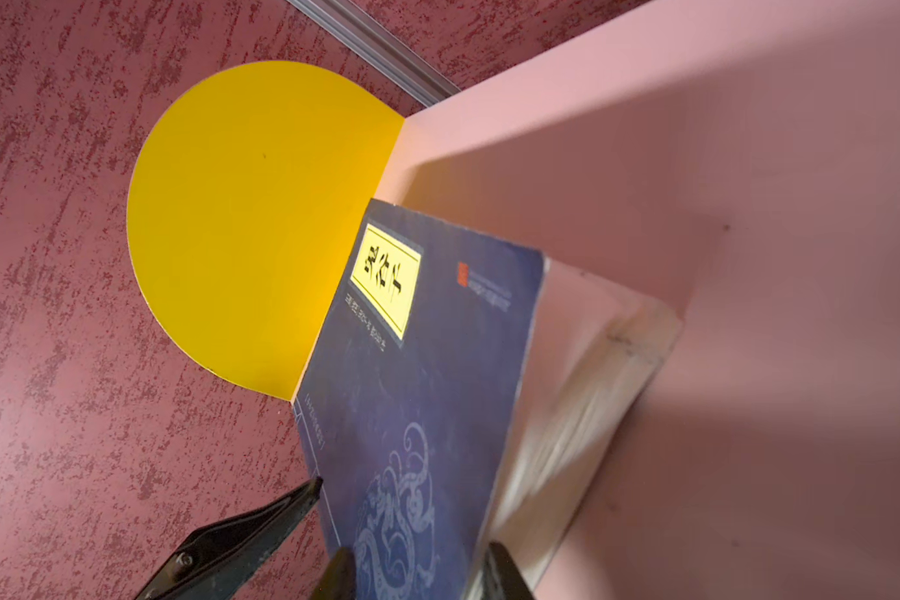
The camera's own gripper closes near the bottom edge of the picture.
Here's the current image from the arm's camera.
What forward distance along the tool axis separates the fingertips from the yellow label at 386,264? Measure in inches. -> 4.5 in
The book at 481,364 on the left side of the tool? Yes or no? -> no
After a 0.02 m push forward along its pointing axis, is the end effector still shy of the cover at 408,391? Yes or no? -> yes
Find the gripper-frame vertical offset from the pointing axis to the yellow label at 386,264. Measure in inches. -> 1.0 in up
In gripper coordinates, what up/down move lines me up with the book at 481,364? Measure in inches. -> 1.3 in up
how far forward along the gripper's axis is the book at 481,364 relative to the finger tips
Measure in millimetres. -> 25 mm
